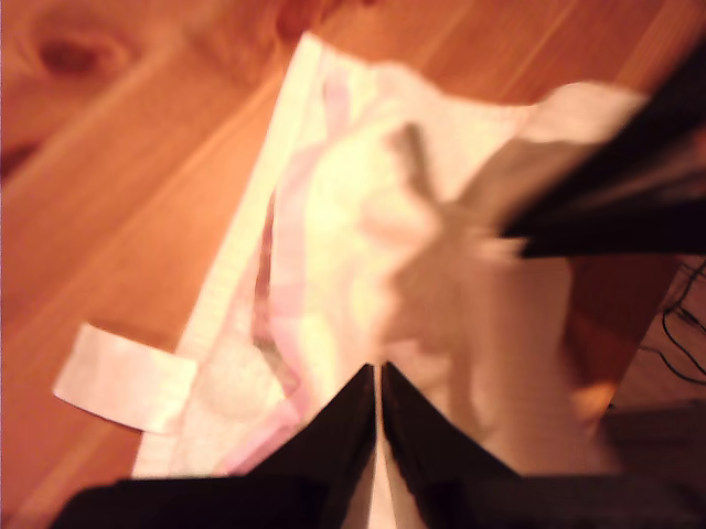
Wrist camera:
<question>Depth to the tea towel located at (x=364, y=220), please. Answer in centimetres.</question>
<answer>The tea towel located at (x=364, y=220) lies at roughly 23.8 centimetres from the camera.</answer>
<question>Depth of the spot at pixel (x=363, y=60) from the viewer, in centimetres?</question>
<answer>The range from the camera to the spot at pixel (x=363, y=60) is 25.7 centimetres.</answer>
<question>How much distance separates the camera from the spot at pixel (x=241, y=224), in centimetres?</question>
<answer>The distance between the lens and the spot at pixel (x=241, y=224) is 22.5 centimetres.</answer>
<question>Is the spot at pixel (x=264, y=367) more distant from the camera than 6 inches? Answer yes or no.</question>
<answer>Yes.</answer>
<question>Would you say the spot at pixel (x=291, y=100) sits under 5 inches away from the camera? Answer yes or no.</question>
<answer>No.</answer>
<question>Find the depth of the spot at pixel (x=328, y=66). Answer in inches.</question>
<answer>The range from the camera to the spot at pixel (x=328, y=66) is 9.9 inches.</answer>
